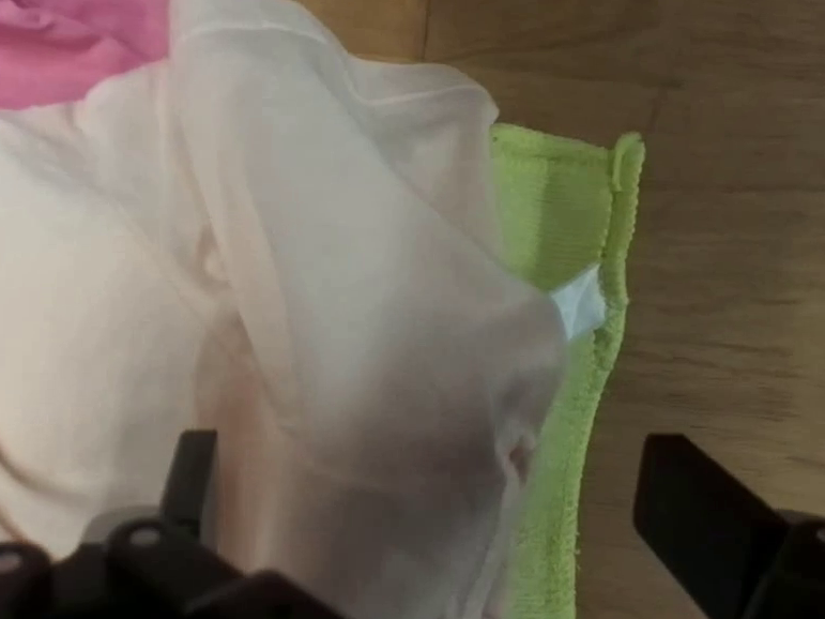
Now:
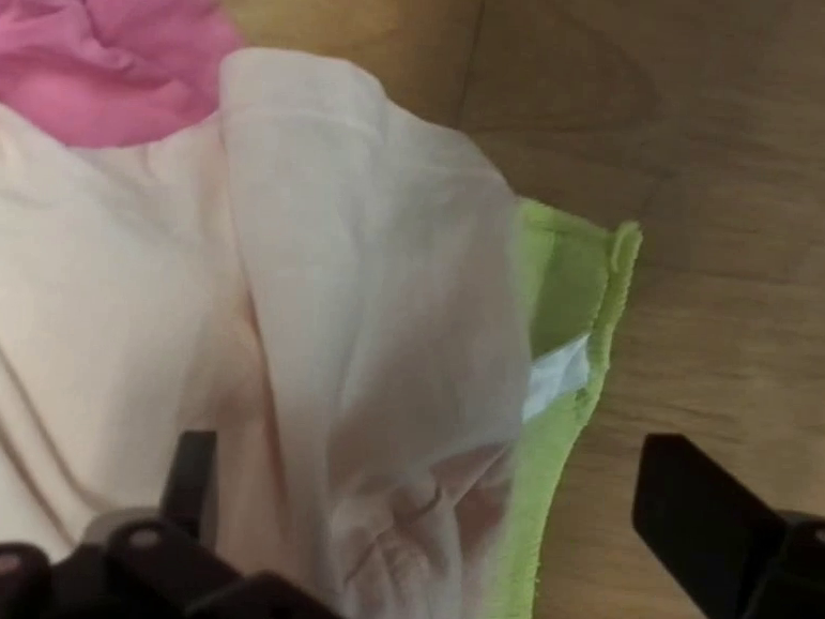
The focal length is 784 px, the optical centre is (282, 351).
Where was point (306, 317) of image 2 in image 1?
[255, 263]
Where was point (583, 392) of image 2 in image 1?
[602, 332]
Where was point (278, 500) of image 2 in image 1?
[247, 471]
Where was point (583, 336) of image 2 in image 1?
[592, 268]
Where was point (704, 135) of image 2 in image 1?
[709, 34]
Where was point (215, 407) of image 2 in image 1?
[161, 370]
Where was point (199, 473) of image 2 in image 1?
on the gripper
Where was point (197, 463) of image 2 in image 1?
on the gripper
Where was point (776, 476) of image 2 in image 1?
out of view
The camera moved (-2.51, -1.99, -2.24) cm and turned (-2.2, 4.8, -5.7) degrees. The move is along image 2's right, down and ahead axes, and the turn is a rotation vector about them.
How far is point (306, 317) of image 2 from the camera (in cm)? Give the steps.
Same point in image 1: (255, 263)
Lens distortion: small
Without the rotation = (255, 263) rotated by (2.2, -4.8, 5.7) degrees = (199, 226)
Parallax in x = 199 − 306 = -107 px
Pixels from centre = 199 − 282 = -83 px
Depth = (focal length × move right − pixels from centre × move ahead) ÷ parallax = (784 × (-2.51) − (-83) × (-2.24)) ÷ (-107) = (-1967.84 − 185.92) ÷ (-107) = -2153.76 ÷ (-107) = 20.1 cm
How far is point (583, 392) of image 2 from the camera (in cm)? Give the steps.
Same point in image 1: (602, 332)
Lens distortion: small
Without the rotation = (602, 332) rotated by (2.2, -4.8, 5.7) degrees = (530, 331)
Parallax in y = 331 − 392 = -61 px
Pixels from centre = 331 − 351 = -20 px
Depth = (focal length × move down − pixels from centre × move ahead) ÷ parallax = (784 × (-1.99) − (-20) × (-2.24)) ÷ (-61) = (-1560.16 − 44.8) ÷ (-61) = -1604.96 ÷ (-61) = 26.3 cm
